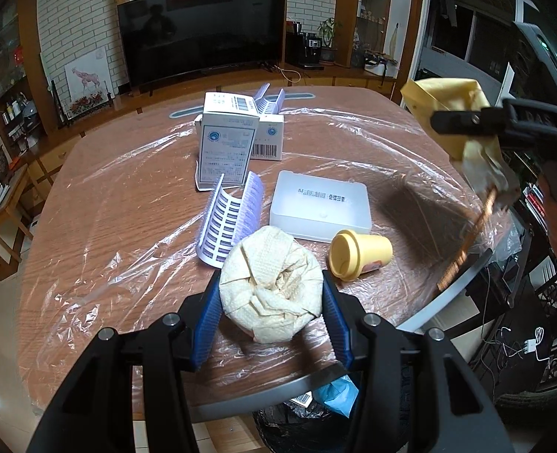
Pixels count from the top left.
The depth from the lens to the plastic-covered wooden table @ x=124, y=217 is 7.1in.
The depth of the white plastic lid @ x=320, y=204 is 6.7in.
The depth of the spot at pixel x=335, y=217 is 6.5in.
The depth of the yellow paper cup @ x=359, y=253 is 5.4in.
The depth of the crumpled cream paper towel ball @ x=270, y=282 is 3.9in.
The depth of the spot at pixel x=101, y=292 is 5.3in.
